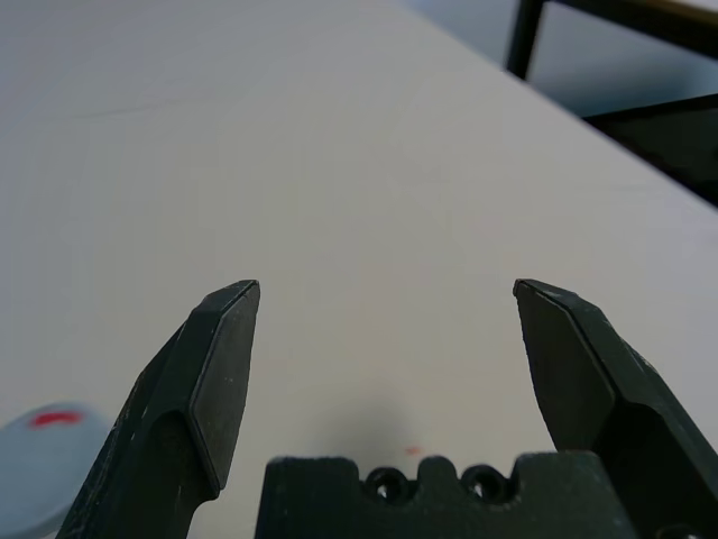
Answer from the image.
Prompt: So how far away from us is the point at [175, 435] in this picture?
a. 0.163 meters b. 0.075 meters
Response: b

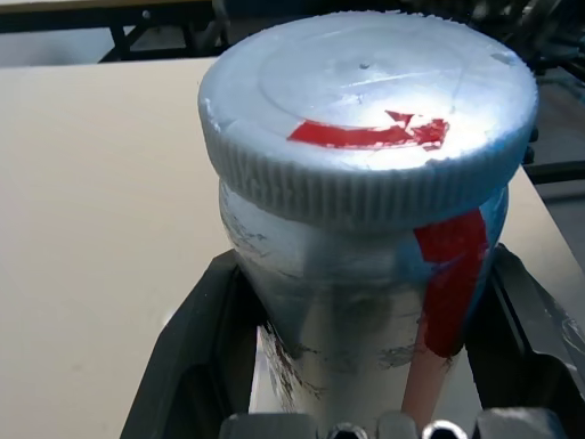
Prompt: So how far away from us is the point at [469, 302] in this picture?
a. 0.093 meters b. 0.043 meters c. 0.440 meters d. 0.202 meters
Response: a

